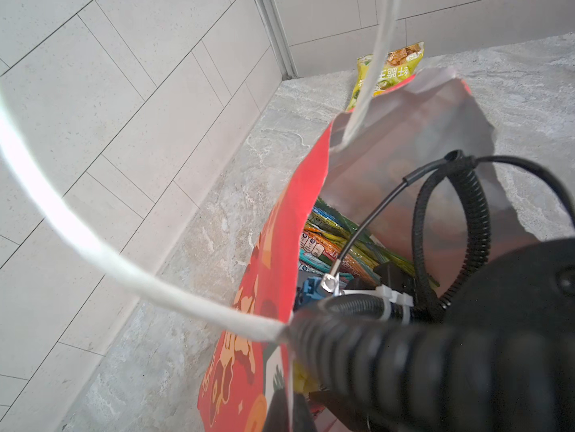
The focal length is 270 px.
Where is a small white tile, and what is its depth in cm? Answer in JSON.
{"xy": [31, 422], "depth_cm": 42.9}
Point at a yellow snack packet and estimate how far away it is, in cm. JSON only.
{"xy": [401, 62], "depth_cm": 52.6}
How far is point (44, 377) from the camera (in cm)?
43.7
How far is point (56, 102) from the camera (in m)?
0.40
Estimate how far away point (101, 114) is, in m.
0.45
